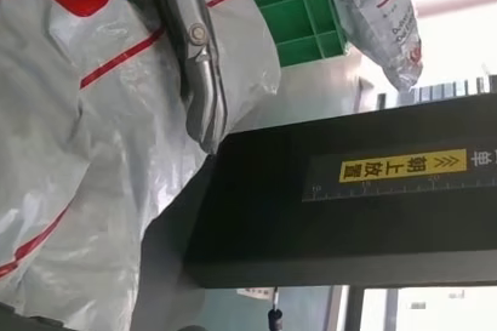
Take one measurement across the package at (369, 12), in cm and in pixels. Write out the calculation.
Physical size ≈ 7.4 cm
Opposite edges: (341, 21), (410, 0)
Size in pixels = √((410 − 341)² + (21 − 0)²) = 72 px
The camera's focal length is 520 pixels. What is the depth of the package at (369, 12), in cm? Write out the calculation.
Depth = focal length × physical size ÷ size in pixels = 520 × 7.4 ÷ 72 = 53.4 cm
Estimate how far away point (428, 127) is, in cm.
39.6
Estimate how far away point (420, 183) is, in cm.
36.8
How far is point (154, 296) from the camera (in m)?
0.371
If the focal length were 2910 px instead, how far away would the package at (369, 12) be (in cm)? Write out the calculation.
Depth = focal length × physical size ÷ size in pixels = 2910 × 7.4 ÷ 72 = 299.1 cm
